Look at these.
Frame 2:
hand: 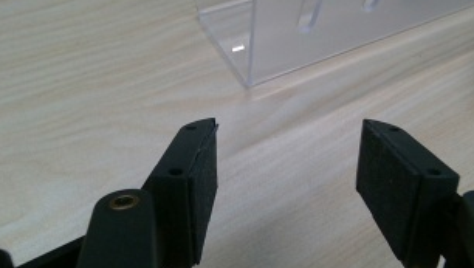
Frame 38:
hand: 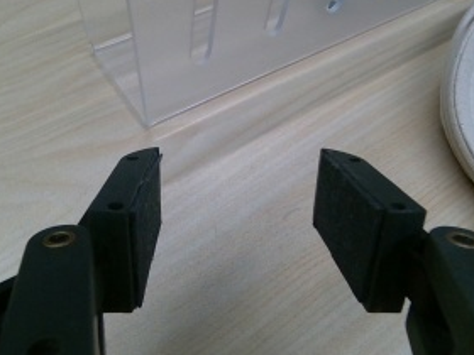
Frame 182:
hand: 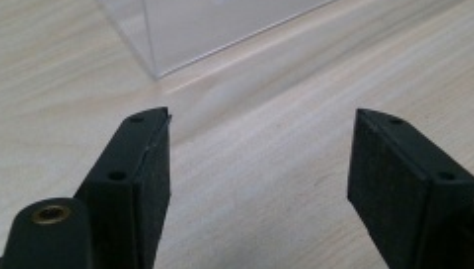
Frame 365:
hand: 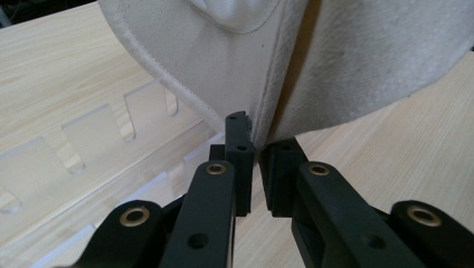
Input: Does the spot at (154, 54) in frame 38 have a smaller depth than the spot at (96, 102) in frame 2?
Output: Yes.
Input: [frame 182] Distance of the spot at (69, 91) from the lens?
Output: 16.4 cm.
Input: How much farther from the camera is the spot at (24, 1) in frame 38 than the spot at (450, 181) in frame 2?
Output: 14.0 cm.
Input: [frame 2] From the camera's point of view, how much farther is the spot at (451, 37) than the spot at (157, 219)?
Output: 12.2 cm.
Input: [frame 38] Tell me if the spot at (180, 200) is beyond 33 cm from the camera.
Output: No.
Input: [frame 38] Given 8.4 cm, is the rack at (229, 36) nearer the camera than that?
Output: No.
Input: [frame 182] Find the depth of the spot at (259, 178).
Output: 14.8 cm.
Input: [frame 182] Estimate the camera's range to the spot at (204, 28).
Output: 16.2 cm.
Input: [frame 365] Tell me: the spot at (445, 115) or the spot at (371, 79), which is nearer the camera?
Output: The spot at (371, 79).
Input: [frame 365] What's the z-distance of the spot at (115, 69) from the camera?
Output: 26.8 cm.
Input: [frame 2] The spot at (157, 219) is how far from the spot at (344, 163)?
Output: 9.7 cm.
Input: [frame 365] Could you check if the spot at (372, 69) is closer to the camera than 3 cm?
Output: No.
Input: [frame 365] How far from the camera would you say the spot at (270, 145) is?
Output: 9.1 cm.
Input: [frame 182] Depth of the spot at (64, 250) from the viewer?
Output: 6.2 cm.
